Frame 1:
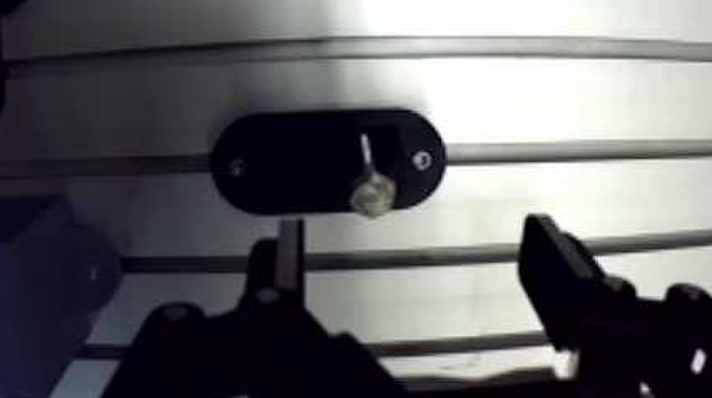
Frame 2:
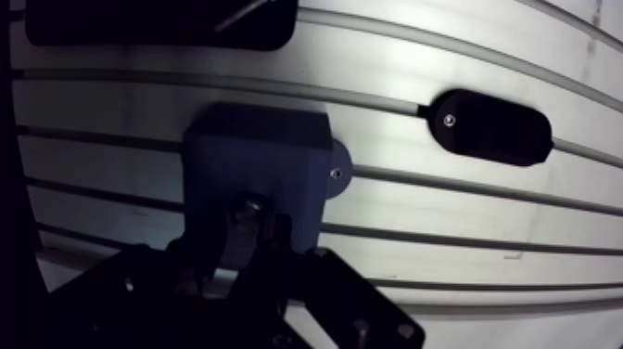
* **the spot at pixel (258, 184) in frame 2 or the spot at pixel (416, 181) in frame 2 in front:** the spot at pixel (258, 184) in frame 2
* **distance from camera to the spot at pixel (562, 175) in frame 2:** 0.248m
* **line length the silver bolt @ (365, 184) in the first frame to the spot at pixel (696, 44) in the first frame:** 0.194m
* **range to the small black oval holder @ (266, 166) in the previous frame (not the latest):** 0.279m
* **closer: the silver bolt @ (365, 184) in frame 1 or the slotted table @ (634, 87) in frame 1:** the silver bolt
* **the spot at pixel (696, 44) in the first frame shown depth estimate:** 0.291m
